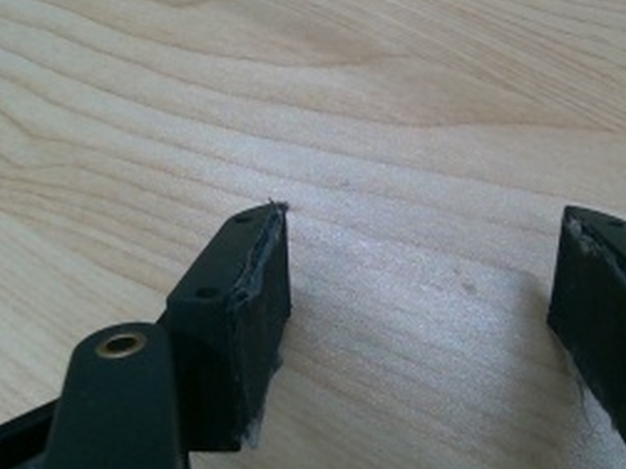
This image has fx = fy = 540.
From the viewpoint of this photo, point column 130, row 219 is 0.124 metres away.
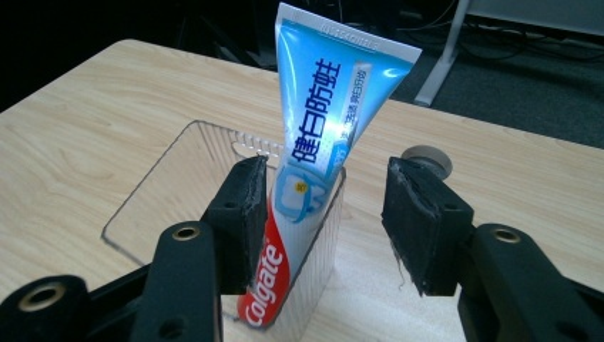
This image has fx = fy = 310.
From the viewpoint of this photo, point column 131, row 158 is 0.352 metres away.
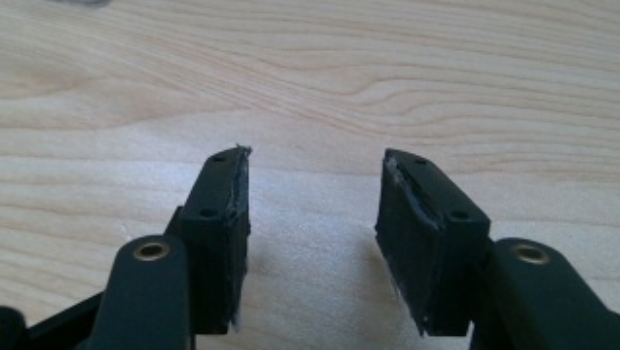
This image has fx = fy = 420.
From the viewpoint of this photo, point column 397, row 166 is 0.094 metres away.
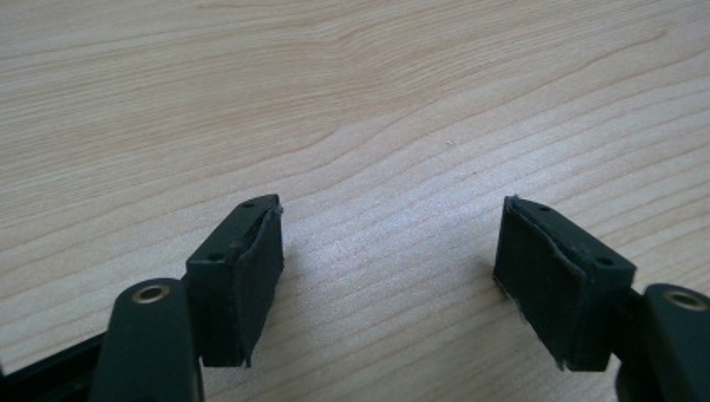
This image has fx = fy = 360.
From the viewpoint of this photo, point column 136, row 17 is 0.168 metres away.
